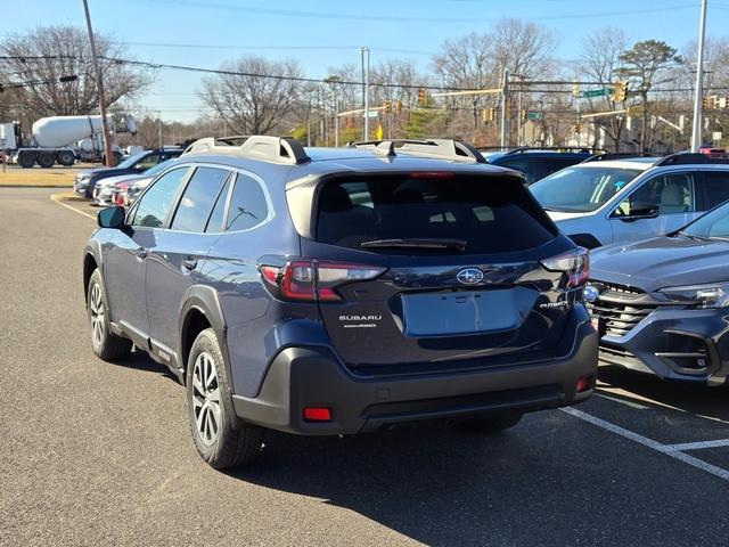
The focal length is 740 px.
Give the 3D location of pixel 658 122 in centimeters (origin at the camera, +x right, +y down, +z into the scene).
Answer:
(2951, -1512, 7388)

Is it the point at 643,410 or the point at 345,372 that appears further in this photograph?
the point at 643,410

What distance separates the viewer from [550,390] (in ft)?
12.1

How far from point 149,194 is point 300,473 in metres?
2.54

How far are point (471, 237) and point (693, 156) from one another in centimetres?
649

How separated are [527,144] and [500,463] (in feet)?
202

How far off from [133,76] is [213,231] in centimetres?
7710

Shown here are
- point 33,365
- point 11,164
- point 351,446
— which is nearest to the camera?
point 351,446

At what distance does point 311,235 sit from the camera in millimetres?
3404

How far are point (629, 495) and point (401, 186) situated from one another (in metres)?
1.95

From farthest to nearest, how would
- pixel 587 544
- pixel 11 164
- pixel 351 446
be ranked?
pixel 11 164, pixel 351 446, pixel 587 544

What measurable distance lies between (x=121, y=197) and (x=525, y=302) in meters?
15.2

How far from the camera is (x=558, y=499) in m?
3.70

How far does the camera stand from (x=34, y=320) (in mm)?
7629

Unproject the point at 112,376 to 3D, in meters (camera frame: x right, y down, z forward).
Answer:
(-1.97, 0.80, 5.75)

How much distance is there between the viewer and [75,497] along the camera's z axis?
12.1 ft

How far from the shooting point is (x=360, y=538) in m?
3.32

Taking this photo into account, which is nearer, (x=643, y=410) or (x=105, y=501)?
(x=105, y=501)

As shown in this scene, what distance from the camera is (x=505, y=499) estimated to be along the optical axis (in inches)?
146

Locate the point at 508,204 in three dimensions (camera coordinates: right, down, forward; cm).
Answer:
(77, -37, 392)

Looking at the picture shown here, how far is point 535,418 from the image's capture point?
4.94 m

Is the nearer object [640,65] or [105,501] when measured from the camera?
[105,501]

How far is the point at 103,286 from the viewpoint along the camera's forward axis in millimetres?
5945
